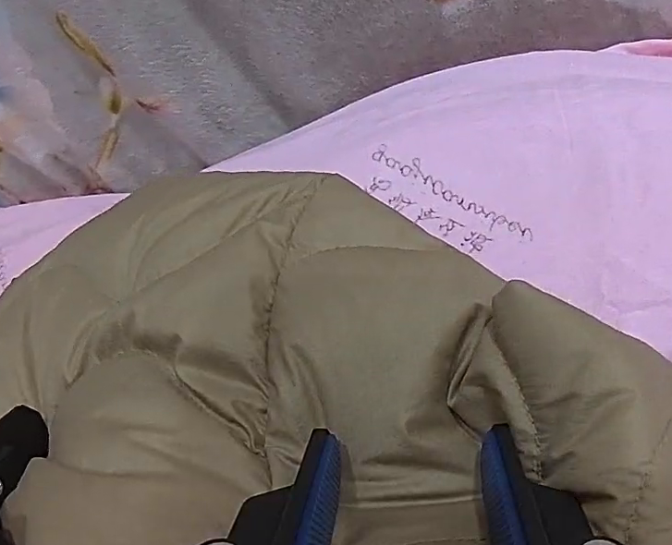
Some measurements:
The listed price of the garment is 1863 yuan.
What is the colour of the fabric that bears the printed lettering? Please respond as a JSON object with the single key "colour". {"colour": "pink"}
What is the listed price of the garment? The listed price of the garment is 1863 yuan.
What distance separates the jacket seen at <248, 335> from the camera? About 137 millimeters
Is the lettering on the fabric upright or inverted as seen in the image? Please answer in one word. Inverted
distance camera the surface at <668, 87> About 265 millimeters
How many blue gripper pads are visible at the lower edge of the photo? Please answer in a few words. Two blue pads.
